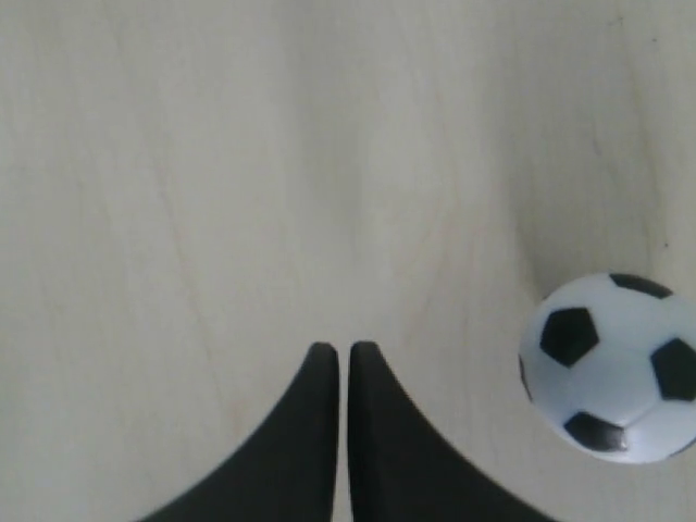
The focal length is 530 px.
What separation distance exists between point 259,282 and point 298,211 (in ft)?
0.075

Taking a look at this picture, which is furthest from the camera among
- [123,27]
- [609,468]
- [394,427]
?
[123,27]

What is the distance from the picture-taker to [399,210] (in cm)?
13.2

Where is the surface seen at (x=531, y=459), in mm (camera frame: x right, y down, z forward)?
(44, 53, 130)

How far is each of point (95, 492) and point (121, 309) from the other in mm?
62

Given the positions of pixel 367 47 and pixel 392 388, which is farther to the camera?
pixel 367 47

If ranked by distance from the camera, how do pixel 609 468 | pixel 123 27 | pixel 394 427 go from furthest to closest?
pixel 123 27 → pixel 609 468 → pixel 394 427

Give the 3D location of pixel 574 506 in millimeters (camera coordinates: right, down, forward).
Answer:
(54, 63, 128)

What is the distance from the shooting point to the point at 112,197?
157mm

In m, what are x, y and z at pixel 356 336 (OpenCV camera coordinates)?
(0.003, 0.026, 0.140)

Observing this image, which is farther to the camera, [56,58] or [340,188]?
[56,58]

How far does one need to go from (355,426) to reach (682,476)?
8.6 centimetres

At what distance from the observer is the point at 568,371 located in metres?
0.092

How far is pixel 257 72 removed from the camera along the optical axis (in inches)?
5.48

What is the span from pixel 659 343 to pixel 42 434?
180 mm

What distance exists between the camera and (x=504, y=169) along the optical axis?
0.407 feet

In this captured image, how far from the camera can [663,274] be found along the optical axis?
117mm

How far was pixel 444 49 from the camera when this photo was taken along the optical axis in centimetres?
12.5

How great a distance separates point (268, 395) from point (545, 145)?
9.7cm

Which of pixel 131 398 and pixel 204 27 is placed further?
pixel 131 398

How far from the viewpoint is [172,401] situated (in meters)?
0.159

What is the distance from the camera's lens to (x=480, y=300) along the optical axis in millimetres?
129

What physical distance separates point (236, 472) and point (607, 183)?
3.77 inches
